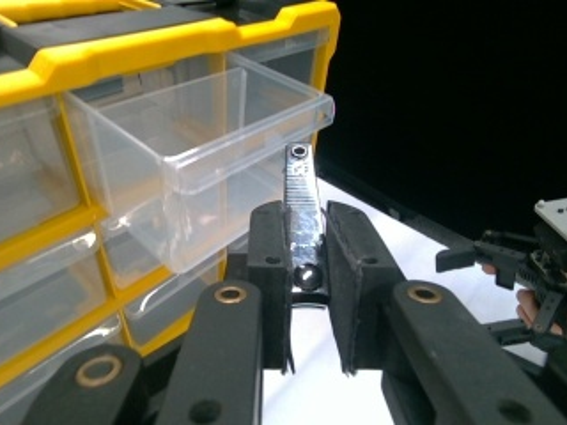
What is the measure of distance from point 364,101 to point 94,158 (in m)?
1.317

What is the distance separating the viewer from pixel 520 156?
117.4 centimetres

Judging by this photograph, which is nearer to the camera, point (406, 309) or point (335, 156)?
point (406, 309)

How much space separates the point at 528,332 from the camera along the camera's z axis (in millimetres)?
325

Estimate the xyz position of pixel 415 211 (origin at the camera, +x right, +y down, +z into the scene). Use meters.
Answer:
(0.510, -0.004, 1.516)

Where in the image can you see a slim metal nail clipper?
(300, 208)

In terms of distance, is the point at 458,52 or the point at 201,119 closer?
the point at 201,119

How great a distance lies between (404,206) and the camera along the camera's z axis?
60.52 inches

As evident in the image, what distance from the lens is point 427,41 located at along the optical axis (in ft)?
3.839

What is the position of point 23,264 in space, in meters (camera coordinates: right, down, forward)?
(-0.158, 0.032, 0.226)

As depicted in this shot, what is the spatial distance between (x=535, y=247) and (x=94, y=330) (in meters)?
0.415

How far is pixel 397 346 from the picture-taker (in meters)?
0.073

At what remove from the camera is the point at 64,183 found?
0.759ft

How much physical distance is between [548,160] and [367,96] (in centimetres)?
59.0

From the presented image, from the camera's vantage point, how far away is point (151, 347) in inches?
15.14

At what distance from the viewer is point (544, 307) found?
1.086 feet

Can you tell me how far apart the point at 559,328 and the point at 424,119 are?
106.4cm

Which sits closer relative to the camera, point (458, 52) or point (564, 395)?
point (564, 395)
